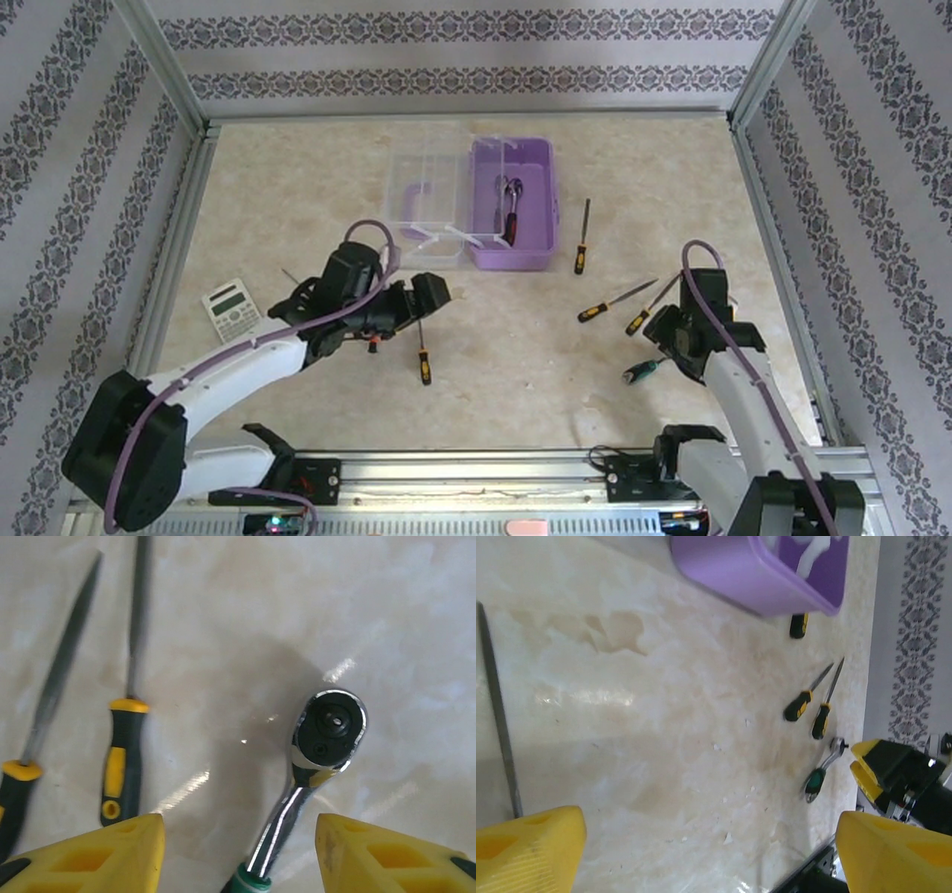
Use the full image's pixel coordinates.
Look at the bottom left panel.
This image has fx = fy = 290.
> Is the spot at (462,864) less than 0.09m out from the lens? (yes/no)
yes
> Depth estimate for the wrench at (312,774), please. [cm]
11.5cm
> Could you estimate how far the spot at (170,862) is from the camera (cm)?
14.5cm
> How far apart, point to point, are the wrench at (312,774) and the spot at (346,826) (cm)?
3.7cm
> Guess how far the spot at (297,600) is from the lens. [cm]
12.7cm
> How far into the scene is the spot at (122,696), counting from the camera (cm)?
14.5cm
